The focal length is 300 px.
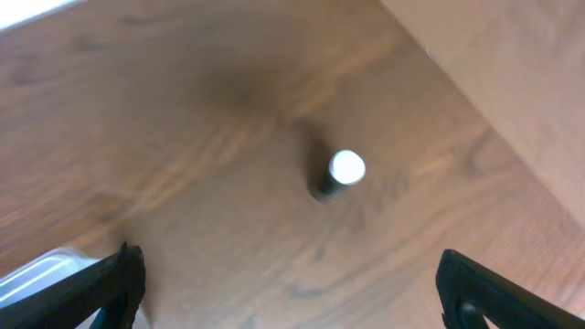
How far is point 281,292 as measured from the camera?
36.8 centimetres

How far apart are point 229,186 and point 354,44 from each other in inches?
12.03

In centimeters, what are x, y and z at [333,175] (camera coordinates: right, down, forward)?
(4.6, 1.3, 31.4)

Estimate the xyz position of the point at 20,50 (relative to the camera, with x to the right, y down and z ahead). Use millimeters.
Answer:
(-385, -161, 421)

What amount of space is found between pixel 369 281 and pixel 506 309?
0.34 m

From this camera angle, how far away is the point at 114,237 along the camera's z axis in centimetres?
36.6

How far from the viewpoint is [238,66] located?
1.482ft

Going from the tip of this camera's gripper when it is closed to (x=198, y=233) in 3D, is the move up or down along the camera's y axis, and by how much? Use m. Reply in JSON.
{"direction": "down", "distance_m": 0.055}

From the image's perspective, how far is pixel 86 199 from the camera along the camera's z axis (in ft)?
1.23

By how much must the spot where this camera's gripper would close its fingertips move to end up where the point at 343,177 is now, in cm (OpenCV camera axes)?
(5.5, -2.0, 21.2)

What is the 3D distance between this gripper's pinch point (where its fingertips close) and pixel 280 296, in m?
0.30

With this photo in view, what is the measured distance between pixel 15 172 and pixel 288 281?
14.74 inches

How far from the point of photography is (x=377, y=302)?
1.234 ft

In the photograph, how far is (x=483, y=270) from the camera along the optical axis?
0.08 meters

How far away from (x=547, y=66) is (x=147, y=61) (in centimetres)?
55.4

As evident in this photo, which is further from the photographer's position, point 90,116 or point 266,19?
point 266,19

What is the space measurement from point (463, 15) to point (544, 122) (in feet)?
0.62

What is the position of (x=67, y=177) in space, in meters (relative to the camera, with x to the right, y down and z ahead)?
(-0.288, 0.019, 0.381)

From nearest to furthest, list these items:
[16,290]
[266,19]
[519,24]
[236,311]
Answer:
[16,290] < [236,311] < [519,24] < [266,19]

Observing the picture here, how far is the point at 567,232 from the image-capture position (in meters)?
0.43

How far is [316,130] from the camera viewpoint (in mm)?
434

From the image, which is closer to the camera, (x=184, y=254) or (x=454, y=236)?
(x=184, y=254)

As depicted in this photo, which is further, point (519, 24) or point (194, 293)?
point (519, 24)

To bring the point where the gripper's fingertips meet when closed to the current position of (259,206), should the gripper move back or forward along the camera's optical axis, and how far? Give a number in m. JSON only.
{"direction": "forward", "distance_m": 0.300}

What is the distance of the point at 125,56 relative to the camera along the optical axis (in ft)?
1.43

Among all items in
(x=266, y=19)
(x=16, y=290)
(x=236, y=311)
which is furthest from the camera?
(x=266, y=19)

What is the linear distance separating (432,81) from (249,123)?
0.30 m
